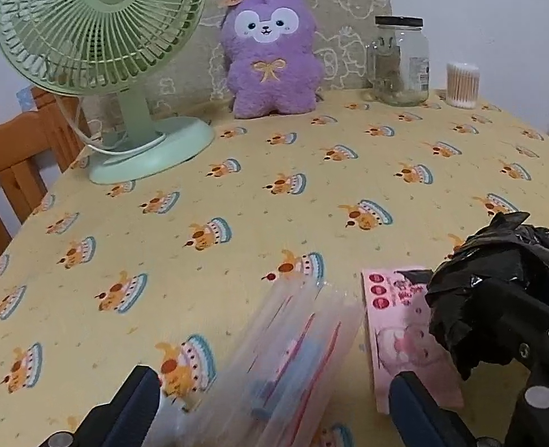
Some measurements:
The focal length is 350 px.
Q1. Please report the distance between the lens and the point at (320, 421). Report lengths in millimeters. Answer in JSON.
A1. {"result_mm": 131}

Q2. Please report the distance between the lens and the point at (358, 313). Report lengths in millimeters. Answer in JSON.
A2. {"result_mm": 178}

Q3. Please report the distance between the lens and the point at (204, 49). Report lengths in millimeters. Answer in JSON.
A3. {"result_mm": 523}

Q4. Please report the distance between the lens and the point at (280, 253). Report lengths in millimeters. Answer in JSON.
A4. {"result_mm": 228}

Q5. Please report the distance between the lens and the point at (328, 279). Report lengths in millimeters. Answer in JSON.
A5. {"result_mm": 202}

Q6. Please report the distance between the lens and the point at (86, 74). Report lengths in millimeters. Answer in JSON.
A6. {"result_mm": 273}

